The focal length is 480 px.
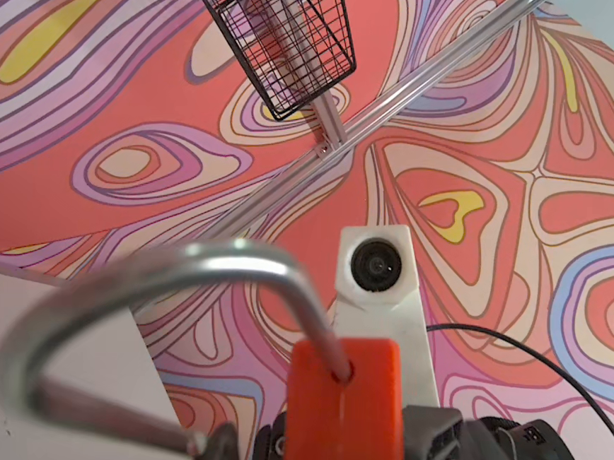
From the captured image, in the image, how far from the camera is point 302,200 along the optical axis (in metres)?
0.88

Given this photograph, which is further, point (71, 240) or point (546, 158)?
point (546, 158)

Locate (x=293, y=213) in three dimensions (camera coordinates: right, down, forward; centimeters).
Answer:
(-2.0, -3.3, 87.3)

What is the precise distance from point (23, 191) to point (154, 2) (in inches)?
10.33

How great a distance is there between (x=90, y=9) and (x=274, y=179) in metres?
0.45

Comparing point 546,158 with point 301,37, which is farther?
point 546,158

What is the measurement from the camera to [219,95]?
2.121 ft

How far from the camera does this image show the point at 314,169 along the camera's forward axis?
864 millimetres

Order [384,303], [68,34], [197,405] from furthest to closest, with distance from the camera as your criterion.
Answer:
[197,405] > [68,34] > [384,303]

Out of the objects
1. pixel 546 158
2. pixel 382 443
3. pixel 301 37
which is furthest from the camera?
pixel 546 158

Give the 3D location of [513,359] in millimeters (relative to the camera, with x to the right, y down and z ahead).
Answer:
(314, 179, 709)

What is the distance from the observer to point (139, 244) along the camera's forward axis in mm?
789

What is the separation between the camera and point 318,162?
86.3 cm

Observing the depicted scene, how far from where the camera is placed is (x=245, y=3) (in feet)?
1.62

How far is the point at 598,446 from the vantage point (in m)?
0.65

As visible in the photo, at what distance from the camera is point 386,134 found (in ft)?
2.83

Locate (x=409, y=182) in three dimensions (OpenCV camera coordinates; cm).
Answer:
(18.4, -8.1, 82.5)

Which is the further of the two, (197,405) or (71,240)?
(197,405)

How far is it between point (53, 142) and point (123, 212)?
0.17 m

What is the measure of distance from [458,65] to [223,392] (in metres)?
0.69

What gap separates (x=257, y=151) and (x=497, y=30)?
50.7cm

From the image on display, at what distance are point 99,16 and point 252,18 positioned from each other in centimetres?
15.4

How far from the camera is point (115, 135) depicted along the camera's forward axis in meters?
0.60
